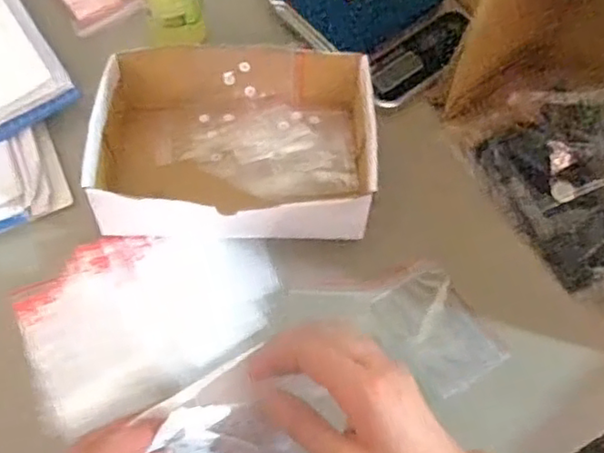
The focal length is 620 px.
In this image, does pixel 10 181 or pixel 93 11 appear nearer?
pixel 10 181

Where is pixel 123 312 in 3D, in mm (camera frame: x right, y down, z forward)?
(-150, 73, 505)

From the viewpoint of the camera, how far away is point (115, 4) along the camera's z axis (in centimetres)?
66.9

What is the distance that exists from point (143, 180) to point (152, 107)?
9.4 centimetres

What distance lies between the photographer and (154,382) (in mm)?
492

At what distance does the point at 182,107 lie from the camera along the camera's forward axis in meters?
0.610

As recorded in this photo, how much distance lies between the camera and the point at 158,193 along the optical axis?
548mm

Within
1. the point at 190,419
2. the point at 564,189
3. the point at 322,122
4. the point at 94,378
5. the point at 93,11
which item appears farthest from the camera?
the point at 93,11

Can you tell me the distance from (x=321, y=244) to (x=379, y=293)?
0.069 m

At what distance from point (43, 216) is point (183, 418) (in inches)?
11.39

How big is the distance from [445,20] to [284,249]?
288 millimetres

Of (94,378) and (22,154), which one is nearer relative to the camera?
(94,378)

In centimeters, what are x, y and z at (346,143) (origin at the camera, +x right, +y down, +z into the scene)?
(3.9, -7.5, 58.4)

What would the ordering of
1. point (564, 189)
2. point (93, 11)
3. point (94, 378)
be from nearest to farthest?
point (94, 378) < point (564, 189) < point (93, 11)

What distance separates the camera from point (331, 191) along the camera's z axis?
563 millimetres

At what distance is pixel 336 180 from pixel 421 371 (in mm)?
182

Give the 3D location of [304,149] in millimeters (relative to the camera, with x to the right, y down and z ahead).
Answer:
(1, -70, 579)

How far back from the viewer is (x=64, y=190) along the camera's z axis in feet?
1.846

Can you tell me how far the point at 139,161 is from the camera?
1.856 ft

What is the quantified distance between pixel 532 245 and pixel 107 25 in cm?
47.9

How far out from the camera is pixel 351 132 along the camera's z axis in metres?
0.591

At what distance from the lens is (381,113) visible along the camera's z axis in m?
0.623

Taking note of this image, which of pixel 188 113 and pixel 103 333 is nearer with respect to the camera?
pixel 103 333
